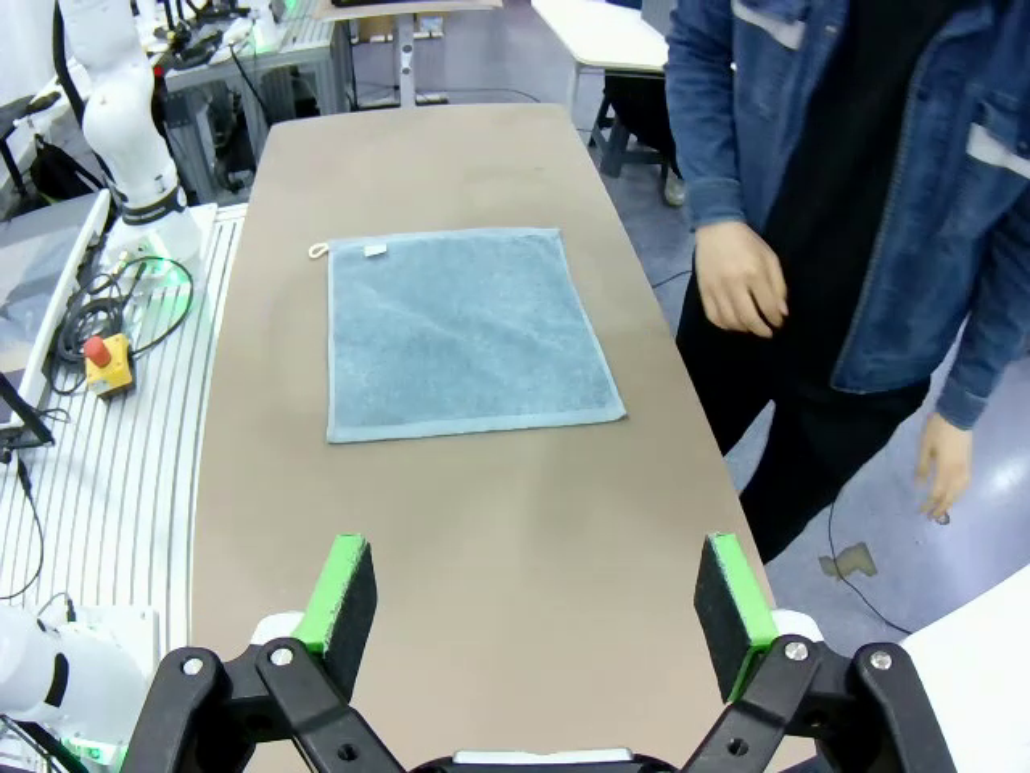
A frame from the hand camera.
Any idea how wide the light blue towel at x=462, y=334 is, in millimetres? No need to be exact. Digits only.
332

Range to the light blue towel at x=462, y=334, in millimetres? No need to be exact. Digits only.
727

